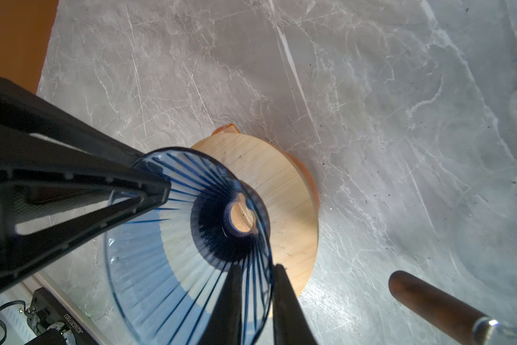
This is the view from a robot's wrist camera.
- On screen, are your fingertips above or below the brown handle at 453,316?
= above
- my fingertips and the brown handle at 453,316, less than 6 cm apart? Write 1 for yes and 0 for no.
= 0
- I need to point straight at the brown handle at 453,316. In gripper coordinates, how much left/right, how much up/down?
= right: 11.5 cm, then down: 4.7 cm
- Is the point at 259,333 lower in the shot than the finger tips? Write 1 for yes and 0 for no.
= 1
